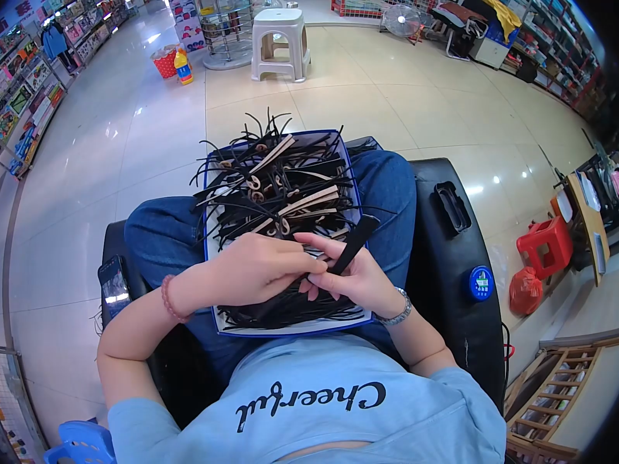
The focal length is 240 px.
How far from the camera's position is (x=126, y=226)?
0.34 metres

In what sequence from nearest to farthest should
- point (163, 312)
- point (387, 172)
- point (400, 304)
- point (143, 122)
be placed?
point (163, 312) < point (400, 304) < point (387, 172) < point (143, 122)

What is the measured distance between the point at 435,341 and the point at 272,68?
5.277ft

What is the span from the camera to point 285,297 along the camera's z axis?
0.39 meters

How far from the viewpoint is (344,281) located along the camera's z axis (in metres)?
0.26

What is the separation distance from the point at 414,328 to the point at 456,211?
0.27 meters

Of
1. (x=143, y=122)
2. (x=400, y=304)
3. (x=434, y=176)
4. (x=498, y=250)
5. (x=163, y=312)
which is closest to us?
(x=163, y=312)

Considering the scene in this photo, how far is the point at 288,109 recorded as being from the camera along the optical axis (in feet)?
4.13

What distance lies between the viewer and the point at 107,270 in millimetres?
364

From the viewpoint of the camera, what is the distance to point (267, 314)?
15.51 inches

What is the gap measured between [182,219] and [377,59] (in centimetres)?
210.5

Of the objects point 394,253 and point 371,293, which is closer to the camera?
point 371,293

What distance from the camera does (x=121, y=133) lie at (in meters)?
1.17

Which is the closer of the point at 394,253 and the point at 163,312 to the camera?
the point at 163,312

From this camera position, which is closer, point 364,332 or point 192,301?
point 192,301

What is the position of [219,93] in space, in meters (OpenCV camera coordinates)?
(-0.600, -0.964, 1.354)

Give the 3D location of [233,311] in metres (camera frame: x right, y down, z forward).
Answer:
(-0.130, 0.139, 0.384)

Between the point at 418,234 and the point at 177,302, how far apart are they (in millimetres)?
447

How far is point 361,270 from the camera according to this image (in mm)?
265

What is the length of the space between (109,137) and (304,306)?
182.0 cm

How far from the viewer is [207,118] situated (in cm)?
121.7

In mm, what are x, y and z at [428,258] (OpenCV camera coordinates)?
(244, 53, 442)

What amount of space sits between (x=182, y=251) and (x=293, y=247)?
23.9 centimetres
